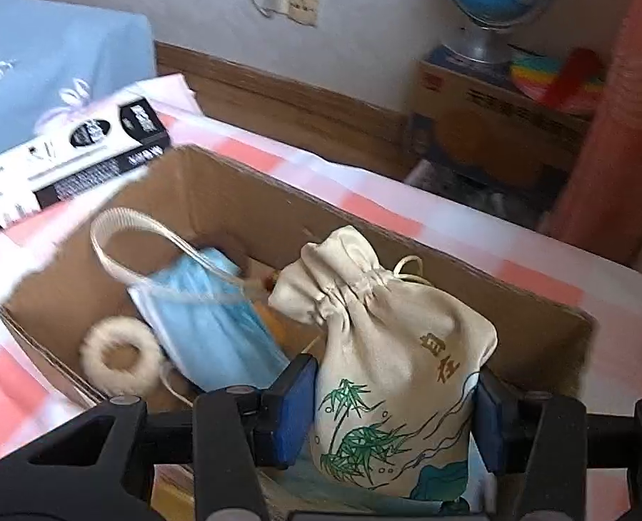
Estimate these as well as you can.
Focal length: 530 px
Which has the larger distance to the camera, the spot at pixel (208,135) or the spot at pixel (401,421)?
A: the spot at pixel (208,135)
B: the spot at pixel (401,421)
A: the spot at pixel (208,135)
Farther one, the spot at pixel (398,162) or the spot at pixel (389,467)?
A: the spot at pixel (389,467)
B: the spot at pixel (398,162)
B: the spot at pixel (398,162)
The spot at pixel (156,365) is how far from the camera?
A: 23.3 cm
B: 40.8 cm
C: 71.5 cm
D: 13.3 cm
A: 23.3 cm
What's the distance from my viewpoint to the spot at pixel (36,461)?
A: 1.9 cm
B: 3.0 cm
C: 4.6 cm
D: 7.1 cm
D: 7.1 cm
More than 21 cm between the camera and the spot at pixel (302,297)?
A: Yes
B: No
B: No
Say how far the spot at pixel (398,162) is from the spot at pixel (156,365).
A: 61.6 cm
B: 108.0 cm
B: 108.0 cm
